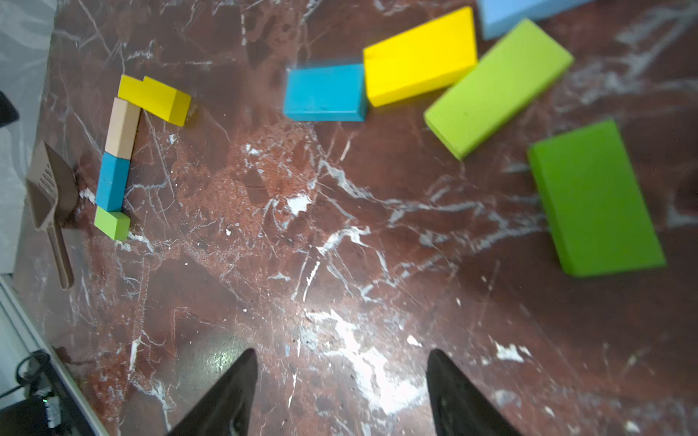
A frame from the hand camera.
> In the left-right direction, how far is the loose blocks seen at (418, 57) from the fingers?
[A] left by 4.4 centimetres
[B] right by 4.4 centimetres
[B]
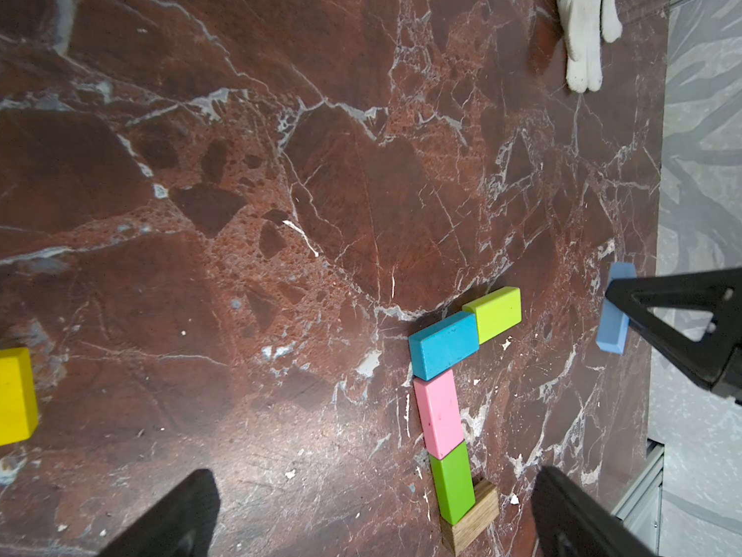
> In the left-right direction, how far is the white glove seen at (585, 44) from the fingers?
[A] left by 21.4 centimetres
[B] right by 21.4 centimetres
[B]
